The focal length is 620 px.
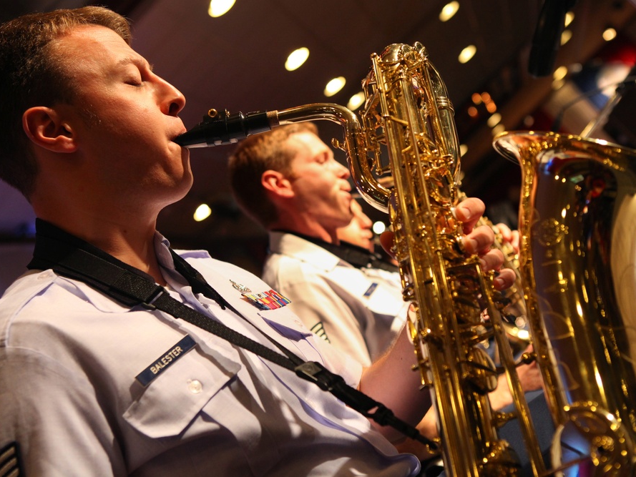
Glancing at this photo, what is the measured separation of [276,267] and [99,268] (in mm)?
1565

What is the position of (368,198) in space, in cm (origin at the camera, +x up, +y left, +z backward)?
(12, -15, -183)

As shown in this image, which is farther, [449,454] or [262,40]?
[262,40]

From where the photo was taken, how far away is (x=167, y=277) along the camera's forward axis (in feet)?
5.62

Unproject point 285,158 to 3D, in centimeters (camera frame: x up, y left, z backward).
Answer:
(44, 18, -338)

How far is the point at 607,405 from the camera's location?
52.6 inches

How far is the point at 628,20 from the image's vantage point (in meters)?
8.18

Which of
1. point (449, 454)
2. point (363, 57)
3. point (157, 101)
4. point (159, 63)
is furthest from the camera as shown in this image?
point (363, 57)

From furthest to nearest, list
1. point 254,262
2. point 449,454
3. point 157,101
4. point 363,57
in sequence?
point 254,262 → point 363,57 → point 157,101 → point 449,454

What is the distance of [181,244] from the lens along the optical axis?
4.76 m

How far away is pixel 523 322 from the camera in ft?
12.5

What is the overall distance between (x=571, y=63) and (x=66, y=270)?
8.55 m

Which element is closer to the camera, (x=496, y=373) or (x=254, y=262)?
(x=496, y=373)

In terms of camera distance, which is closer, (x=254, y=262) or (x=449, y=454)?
(x=449, y=454)

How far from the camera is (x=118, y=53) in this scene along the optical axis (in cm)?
169

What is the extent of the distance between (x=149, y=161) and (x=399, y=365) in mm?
872

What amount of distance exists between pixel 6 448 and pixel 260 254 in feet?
14.2

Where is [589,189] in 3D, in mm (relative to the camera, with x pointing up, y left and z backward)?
(117, -654, -1515)

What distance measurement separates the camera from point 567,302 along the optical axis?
1450 millimetres

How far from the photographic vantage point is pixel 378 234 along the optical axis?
470 cm

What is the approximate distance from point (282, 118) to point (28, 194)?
0.74 m

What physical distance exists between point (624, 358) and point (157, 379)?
1.02 meters

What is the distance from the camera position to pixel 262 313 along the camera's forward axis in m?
1.78
